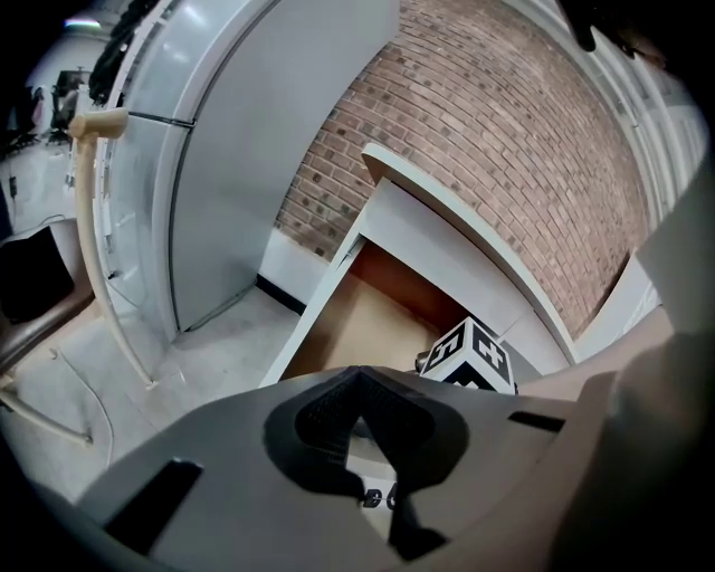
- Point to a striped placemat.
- I'd need a view that shows the striped placemat, and this one doesn't.
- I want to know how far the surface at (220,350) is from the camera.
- 53.8 centimeters
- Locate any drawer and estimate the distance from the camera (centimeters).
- (358,324), 32.0 centimeters
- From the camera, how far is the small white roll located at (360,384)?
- I can't see the small white roll here.
